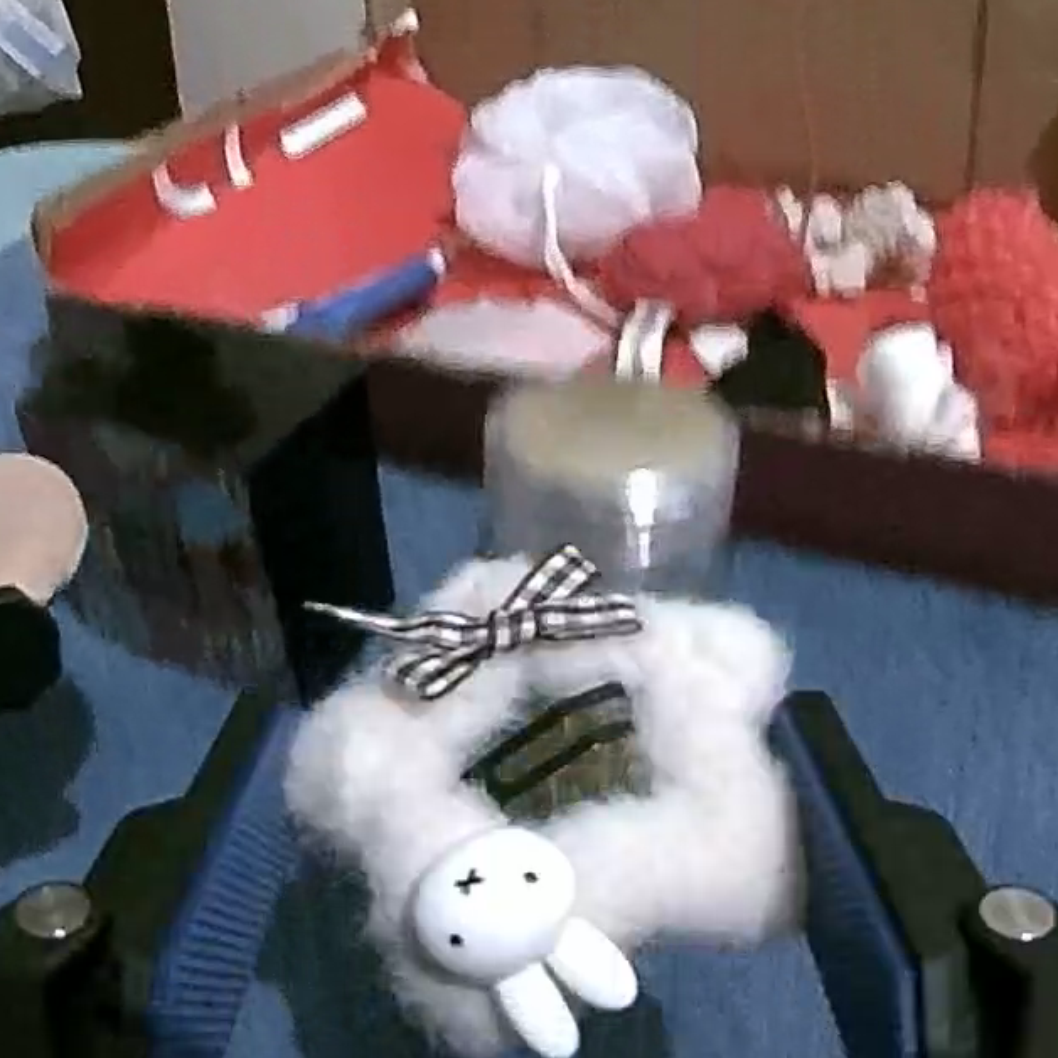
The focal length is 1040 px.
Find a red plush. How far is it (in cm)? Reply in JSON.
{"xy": [728, 260], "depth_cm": 33.3}
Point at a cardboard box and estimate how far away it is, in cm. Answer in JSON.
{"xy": [841, 46], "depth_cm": 41.7}
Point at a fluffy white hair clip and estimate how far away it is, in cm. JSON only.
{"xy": [699, 853], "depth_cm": 9.9}
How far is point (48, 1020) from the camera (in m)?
0.060
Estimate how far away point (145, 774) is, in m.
0.198
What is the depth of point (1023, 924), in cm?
7.0
